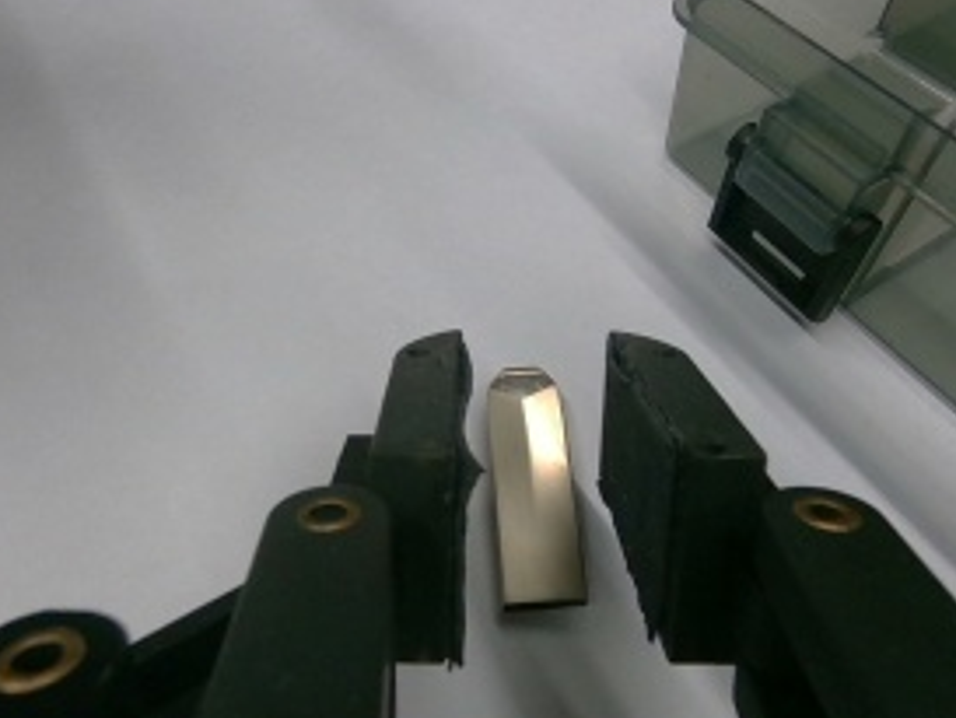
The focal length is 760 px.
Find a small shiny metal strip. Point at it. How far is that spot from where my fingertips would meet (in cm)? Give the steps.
Where the fingertips would meet: at (531, 393), depth: about 11.2 cm
Small shiny metal strip: at (541, 569), depth: about 10.7 cm
Forward = object depth - fingertip depth = 10.7 - 11.2 = -0.5 cm
Right of the fingertips: about 0.1 cm
Down from the fingertips: about 2.4 cm
Distance = sqrt(forward^2 + right^2 + down^2) = sqrt((-0.5)^2 + 0.1^2 + 2.4^2) = 2.5 cm
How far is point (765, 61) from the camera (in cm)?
11.7
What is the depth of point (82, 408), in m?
0.129
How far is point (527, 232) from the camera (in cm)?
14.7
